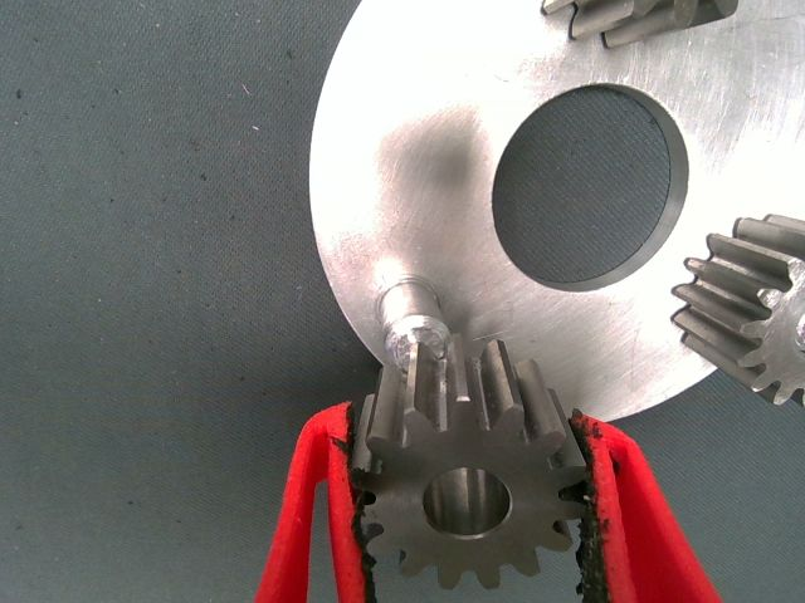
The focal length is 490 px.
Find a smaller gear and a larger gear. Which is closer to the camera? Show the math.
Smaller gear: pixel (742, 319), depth ≈ 11.3 cm
Larger gear: pixel (466, 455), depth ≈ 7.8 cm
Compare the depths: 7.8 < 11.3
Closer: larger gear
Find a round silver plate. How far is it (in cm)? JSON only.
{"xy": [434, 82], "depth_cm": 10.9}
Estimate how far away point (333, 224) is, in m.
0.120
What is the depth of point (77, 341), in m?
0.130
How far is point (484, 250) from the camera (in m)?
0.125
